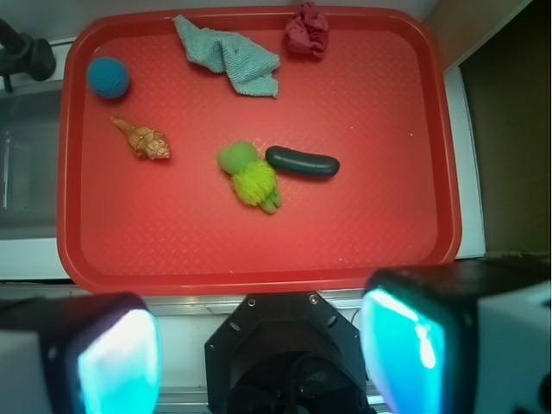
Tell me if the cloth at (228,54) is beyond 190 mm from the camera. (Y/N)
Y
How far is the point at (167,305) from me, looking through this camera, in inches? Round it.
It's 11 in away.
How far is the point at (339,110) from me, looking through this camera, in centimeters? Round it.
About 31 cm from the camera.
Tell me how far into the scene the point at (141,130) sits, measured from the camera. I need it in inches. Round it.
Estimated at 11 in.
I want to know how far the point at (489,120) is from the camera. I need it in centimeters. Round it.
It's roughly 29 cm from the lens.
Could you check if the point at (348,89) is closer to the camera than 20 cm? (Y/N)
N
